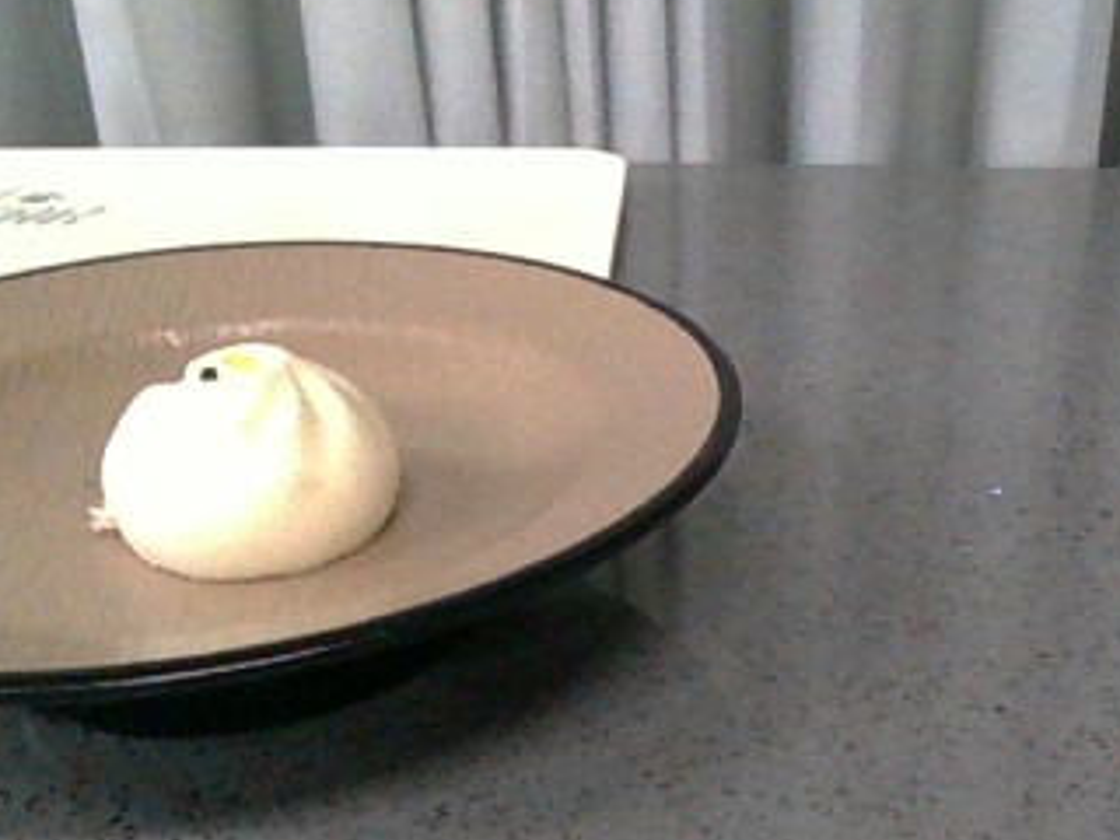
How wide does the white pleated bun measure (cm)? 5.7
